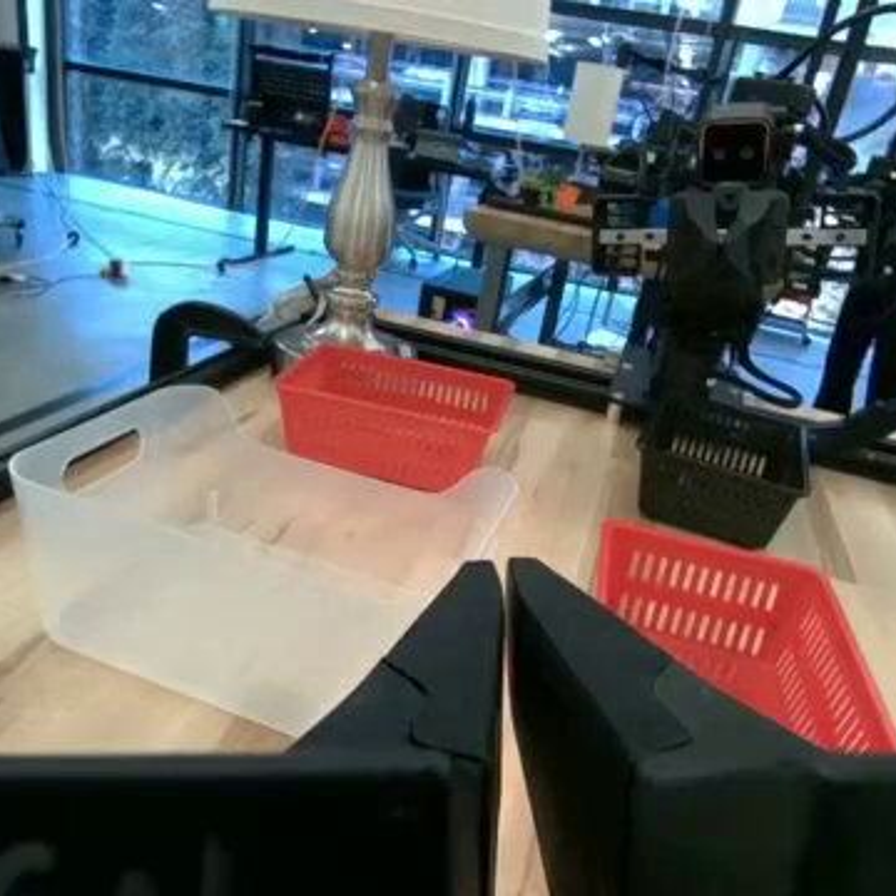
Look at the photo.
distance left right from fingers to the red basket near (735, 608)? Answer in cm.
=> 14.9 right
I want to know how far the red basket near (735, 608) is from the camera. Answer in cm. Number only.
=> 41.7
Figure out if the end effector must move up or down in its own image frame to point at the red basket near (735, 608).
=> down
